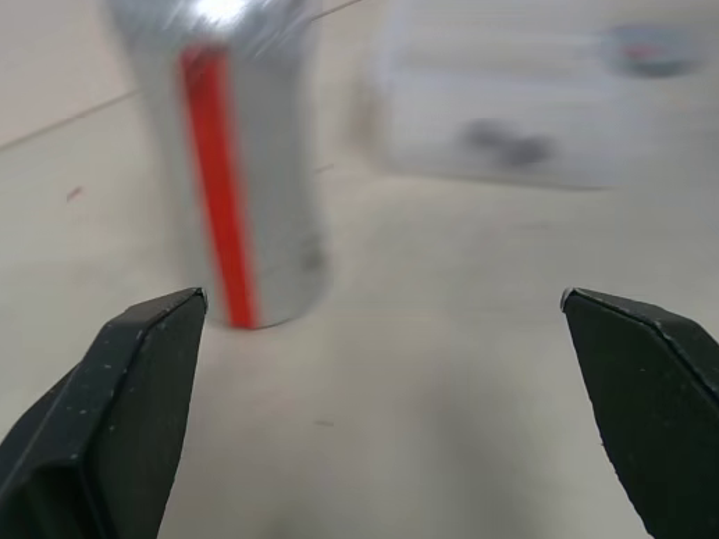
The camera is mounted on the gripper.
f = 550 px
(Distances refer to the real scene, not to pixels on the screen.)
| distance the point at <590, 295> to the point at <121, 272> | 14.5 cm |
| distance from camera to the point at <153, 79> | 11.8 cm |
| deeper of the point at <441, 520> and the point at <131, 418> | The point at <441, 520> |
